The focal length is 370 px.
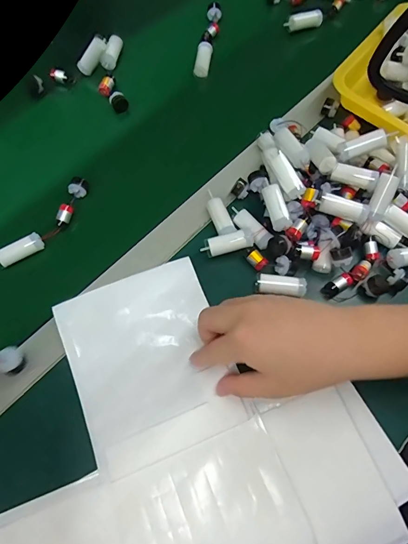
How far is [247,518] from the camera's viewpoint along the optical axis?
0.32m

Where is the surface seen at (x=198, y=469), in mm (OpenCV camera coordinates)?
(-5, 183, 340)

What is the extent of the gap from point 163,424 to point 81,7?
0.73 metres

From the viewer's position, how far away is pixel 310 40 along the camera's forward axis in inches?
24.08

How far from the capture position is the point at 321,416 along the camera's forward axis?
35.0 centimetres

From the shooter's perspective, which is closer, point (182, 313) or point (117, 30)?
point (182, 313)

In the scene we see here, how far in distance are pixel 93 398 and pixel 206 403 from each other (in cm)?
11.1

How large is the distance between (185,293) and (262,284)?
8.3 cm

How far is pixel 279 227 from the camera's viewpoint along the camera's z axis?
38.8 cm

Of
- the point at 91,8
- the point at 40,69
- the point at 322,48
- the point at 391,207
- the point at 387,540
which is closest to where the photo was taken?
the point at 387,540

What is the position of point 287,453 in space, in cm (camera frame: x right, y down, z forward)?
(7.8, 16.7, 33.9)

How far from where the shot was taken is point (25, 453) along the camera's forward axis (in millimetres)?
357

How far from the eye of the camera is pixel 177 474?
0.34 m

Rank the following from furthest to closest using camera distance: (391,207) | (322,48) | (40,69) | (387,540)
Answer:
(322,48), (40,69), (391,207), (387,540)

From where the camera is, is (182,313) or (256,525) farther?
(182,313)

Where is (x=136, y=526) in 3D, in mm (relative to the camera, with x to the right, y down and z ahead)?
(-59, 222, 321)

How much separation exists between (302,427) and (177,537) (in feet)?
0.48

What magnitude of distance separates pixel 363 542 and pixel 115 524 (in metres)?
0.21

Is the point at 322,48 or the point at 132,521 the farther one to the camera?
the point at 322,48

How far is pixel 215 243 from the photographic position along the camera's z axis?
0.40 meters

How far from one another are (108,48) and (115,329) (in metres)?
0.41

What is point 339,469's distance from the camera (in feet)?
1.10

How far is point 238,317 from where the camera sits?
0.30 metres
